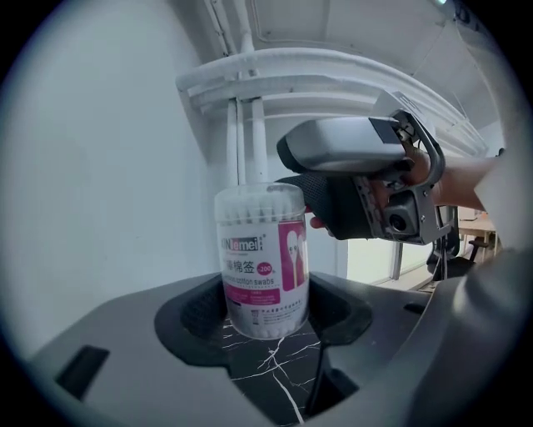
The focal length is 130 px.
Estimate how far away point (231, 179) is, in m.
0.830
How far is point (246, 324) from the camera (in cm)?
6.2
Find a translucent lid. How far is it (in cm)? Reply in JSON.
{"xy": [265, 202], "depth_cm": 6.1}
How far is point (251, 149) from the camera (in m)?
1.001
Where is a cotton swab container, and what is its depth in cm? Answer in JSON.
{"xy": [260, 218], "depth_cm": 6.0}
